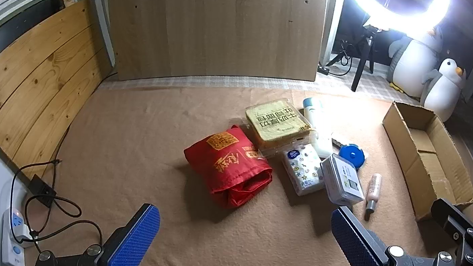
[request] Pick the nearer of the red cloth bag and the yellow bread pack located at (277,122).
[reply] the red cloth bag
[request] Can you tell whether the yellow bread pack located at (277,122) is broader than 200 millimetres?
[reply] no
[request] what's the real distance the red cloth bag located at (231,168) to the yellow bread pack located at (277,122)
[reply] 113 millimetres
[request] At what distance from the camera does the small pink bottle appear?
[reply] 285 millimetres
